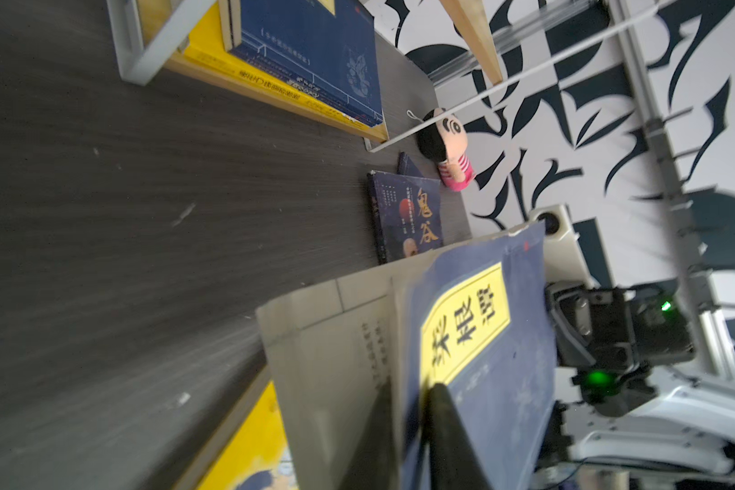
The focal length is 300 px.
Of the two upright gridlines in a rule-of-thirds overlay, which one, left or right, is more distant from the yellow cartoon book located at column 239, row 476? Right.
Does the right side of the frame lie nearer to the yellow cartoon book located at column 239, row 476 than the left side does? No.
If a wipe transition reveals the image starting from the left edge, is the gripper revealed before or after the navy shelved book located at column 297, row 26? After.
